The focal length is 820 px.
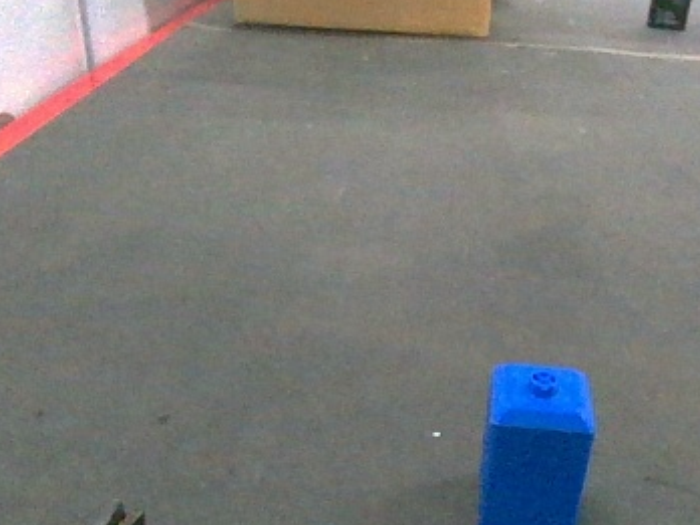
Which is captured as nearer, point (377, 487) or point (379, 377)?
point (377, 487)

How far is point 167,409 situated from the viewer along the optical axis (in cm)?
46.2

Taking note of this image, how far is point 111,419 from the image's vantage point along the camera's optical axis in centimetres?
45.3

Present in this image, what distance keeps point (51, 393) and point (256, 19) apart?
1.117 meters

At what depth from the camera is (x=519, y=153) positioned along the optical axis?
883 millimetres

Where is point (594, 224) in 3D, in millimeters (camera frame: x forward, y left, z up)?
(709, -217, 34)

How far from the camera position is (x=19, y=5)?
39.19 inches

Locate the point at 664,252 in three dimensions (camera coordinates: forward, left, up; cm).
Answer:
(65.7, -26.1, 0.9)

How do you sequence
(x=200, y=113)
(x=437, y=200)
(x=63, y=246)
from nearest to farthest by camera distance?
(x=63, y=246), (x=437, y=200), (x=200, y=113)

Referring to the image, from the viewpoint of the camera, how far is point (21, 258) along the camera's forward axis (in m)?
0.641

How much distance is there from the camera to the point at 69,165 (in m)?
0.830

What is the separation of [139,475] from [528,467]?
195 mm

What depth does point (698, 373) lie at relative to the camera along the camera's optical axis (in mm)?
492

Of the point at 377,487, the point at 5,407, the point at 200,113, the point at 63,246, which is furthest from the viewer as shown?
the point at 200,113

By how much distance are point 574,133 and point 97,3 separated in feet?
2.313

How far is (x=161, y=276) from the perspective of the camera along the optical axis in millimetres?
612

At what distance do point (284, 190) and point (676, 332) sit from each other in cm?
38.5

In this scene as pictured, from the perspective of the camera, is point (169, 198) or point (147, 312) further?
point (169, 198)

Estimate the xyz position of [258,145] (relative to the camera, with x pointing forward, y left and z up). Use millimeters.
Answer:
(890, 96, 123)

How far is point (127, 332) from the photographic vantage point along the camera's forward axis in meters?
0.538

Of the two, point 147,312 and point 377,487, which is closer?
point 377,487

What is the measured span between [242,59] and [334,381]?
2.846 ft

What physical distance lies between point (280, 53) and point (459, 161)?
0.549 m
